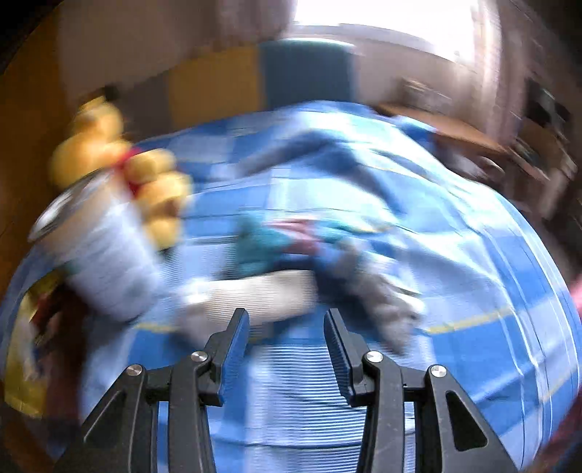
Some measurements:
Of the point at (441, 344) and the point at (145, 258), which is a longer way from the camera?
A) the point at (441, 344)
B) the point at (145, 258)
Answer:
B
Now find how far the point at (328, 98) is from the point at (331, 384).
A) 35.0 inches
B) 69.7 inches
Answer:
A
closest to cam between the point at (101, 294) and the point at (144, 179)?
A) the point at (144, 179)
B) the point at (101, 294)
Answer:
B
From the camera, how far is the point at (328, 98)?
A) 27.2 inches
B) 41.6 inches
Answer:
A
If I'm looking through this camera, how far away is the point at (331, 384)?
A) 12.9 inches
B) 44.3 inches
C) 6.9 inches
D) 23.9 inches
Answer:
C
